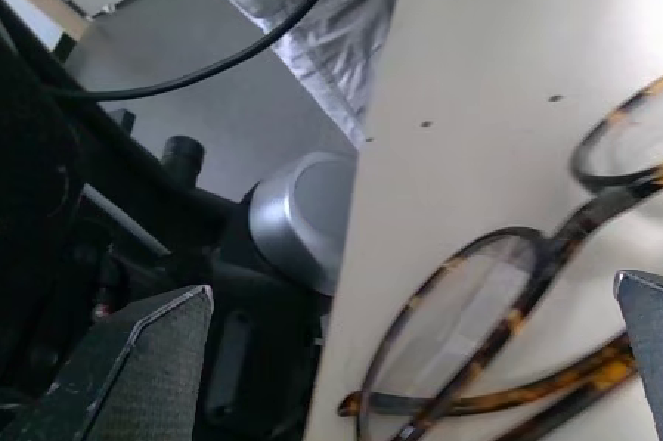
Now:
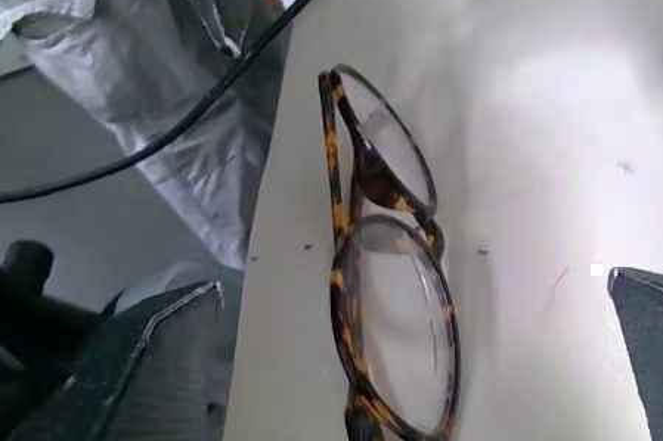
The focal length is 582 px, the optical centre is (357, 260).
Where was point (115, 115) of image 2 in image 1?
[262, 9]
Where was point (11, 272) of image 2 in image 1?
[168, 166]
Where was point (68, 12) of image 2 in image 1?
out of view
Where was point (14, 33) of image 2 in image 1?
out of view
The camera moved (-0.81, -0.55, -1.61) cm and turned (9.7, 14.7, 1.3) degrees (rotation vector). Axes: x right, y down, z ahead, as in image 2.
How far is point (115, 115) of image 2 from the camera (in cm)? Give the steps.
Match in image 1: (262, 9)
Lens distortion: small
Without the rotation = (262, 9) rotated by (-9.7, -14.7, -1.3) degrees = (104, 109)
Parallax in x = 104 − 115 = -11 px
Pixels from centre = 104 − 357 = -253 px
Depth = (focal length × move right − pixels from centre × move ahead) ÷ parallax = (582 × (-0.81) − (-253) × (-1.61)) ÷ (-11) = (-471.42 − 407.33) ÷ (-11) = -878.75 ÷ (-11) = 79.9 cm
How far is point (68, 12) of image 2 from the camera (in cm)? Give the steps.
Match in image 1: out of view, so can't triangulate
Depth by eye ≈ 66.8 cm
